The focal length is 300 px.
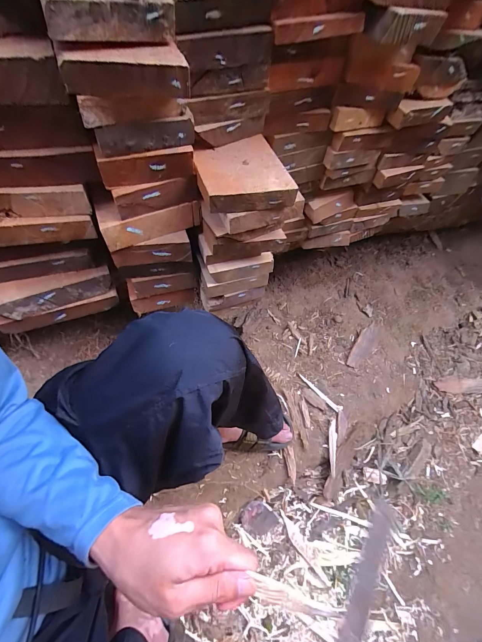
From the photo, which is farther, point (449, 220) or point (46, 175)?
point (449, 220)

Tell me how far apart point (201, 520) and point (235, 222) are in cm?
35.5

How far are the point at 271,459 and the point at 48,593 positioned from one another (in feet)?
1.54

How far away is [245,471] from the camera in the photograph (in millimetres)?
691

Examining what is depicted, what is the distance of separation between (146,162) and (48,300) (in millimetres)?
297

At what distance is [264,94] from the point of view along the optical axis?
1.330ft

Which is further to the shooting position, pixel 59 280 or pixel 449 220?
pixel 449 220

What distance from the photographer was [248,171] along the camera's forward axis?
0.41 m

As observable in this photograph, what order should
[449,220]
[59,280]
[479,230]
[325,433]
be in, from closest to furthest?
[59,280]
[325,433]
[449,220]
[479,230]

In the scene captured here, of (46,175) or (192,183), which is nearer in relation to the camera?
(46,175)

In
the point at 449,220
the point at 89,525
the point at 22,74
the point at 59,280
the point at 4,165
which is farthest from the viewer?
the point at 449,220

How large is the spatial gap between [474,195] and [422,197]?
1.034ft

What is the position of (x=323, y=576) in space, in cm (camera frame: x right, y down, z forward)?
(17.9, 55.2, 63.9)

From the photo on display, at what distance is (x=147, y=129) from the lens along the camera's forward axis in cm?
35.4

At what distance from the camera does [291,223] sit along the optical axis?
657mm

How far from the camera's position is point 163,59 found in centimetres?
29.6

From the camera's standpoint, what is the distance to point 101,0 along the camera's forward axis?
263 millimetres

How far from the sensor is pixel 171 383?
0.27 m

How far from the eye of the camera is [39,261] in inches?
18.89

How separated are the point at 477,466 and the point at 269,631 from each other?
2.170ft

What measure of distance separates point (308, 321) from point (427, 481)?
51.6cm

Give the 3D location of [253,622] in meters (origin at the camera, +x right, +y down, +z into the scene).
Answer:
(0.025, 0.603, 0.592)

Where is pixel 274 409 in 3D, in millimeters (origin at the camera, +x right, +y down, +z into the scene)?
(54, 144, 480)
